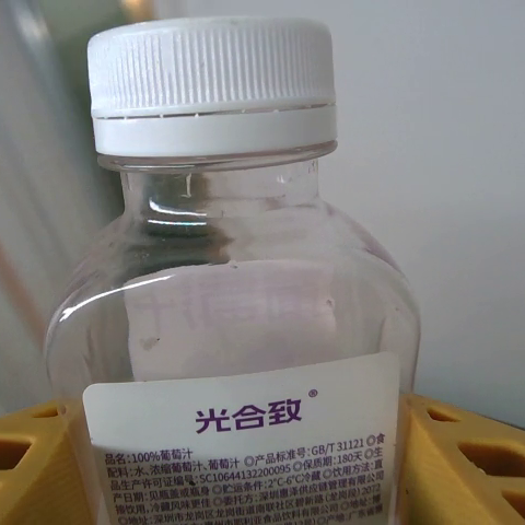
How far left or right should I steer the arm to line up with the white printed label at pixel 242,443?
Answer: Left by 0.1 cm.
I'd like the distance from the camera to the white printed label at pixel 242,443.
A. 3.5 cm
B. 6.8 cm
Answer: B. 6.8 cm
